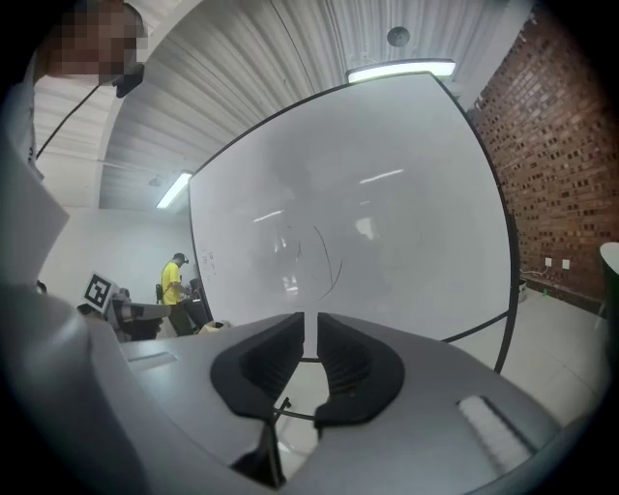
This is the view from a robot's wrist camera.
Q: Let me know the depth of the whiteboard at pixel [387, 213]. Tell me briefly.
A: The distance from the camera to the whiteboard at pixel [387, 213] is 33 centimetres.
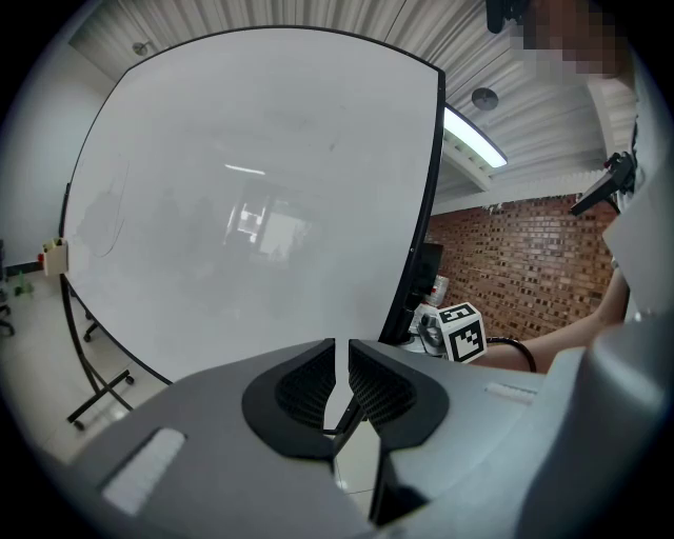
Q: Let me know the depth of pixel [400, 256]. Tell me briefly.
A: The distance from the camera to pixel [400, 256] is 23 centimetres.
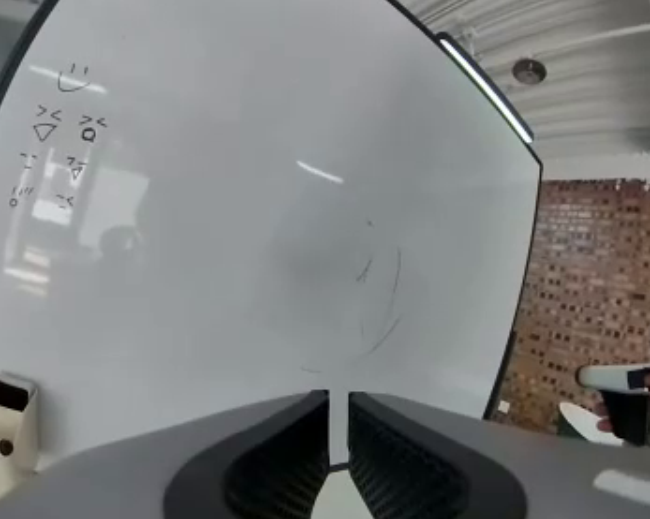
Q: Let me know the depth of the whiteboard at pixel [255, 222]. Tell me briefly.
A: The distance from the camera to the whiteboard at pixel [255, 222] is 34 centimetres.
